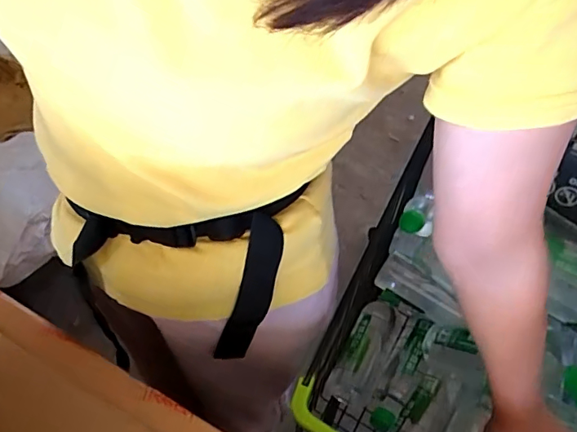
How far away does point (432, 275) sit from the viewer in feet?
2.512

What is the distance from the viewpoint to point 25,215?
2.918 ft

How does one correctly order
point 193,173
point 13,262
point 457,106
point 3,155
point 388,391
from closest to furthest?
point 457,106 → point 193,173 → point 388,391 → point 13,262 → point 3,155

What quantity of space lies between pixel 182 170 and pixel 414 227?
501 mm

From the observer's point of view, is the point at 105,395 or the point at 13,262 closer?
the point at 105,395

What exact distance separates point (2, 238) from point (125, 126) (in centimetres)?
71.9

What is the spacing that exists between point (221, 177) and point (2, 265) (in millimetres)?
709

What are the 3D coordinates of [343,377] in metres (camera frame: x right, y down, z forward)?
(0.079, 0.236, 0.730)

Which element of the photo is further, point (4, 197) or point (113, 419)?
point (4, 197)

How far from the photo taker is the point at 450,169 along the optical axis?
1.053ft

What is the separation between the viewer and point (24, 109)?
1034 millimetres

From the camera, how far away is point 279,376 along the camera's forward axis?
566 mm

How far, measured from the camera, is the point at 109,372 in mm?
416

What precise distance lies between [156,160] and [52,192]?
2.471ft

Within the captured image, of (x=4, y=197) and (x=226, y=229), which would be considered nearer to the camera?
(x=226, y=229)

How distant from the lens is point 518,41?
0.690ft

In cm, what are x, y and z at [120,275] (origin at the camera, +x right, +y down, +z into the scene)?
(-14.5, 5.1, 42.0)

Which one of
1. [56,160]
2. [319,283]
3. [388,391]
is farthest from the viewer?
[388,391]

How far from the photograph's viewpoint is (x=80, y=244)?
0.415 m

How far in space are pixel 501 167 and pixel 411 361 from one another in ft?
1.640

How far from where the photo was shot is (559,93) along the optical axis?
225 mm

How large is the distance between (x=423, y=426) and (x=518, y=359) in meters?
0.275

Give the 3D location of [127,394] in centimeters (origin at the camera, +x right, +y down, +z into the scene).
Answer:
(-13.5, 15.0, 40.9)
